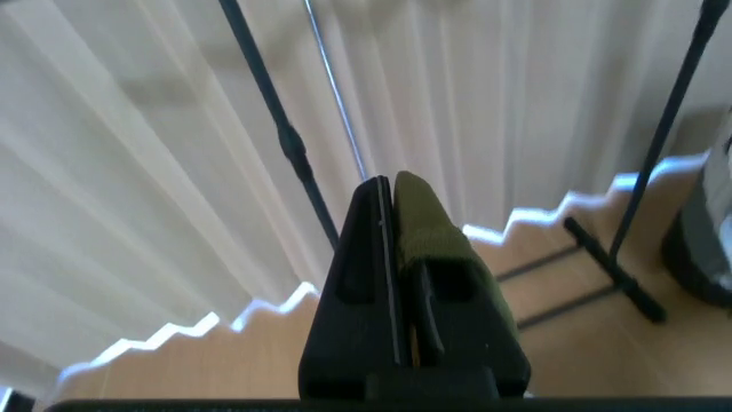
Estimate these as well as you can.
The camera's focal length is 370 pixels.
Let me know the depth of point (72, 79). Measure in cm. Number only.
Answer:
67.6
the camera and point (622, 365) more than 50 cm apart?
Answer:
yes
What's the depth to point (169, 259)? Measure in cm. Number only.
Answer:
102.9
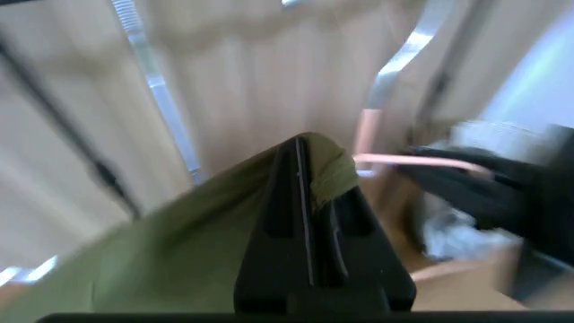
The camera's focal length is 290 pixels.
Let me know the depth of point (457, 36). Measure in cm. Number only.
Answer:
95.9
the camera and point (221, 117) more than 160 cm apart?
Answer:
no
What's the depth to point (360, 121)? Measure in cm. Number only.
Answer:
111.3
